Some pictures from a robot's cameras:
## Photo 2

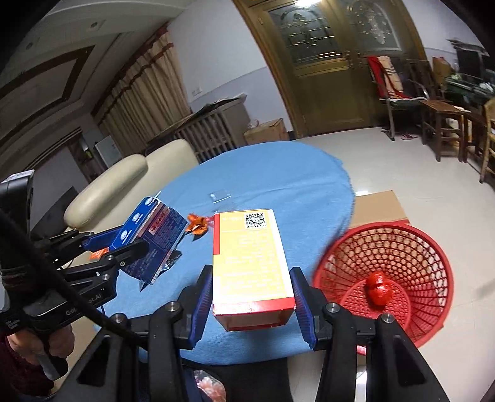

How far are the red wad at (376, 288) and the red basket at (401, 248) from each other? They're about 0.09 metres apart.
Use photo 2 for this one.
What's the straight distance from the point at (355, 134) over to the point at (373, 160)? About 0.79 metres.
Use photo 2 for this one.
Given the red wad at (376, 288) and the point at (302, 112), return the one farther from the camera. It's the point at (302, 112).
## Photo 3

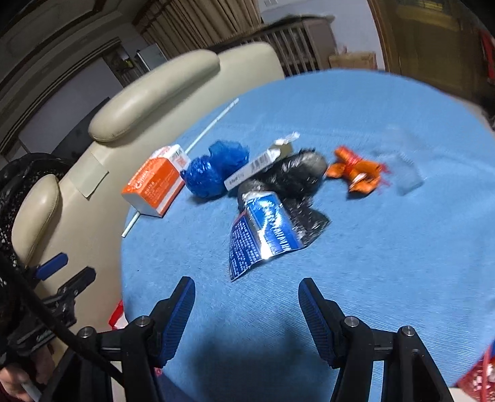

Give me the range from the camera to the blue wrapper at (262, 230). Roughly 0.22 metres from the viewpoint.
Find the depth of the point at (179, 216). Looks like 0.34 metres.
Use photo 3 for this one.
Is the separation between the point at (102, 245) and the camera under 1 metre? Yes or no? yes
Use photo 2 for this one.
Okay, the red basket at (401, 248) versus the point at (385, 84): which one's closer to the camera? Closer: the red basket at (401, 248)
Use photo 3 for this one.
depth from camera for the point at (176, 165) It's 0.38 metres away.
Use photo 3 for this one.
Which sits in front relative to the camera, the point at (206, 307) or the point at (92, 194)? I'd say the point at (206, 307).
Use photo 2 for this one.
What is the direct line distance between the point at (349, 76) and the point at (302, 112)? Approximately 0.87 metres.
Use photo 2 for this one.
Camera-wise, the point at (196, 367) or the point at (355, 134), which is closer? the point at (196, 367)
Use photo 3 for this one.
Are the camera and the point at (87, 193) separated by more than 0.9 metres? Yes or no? no
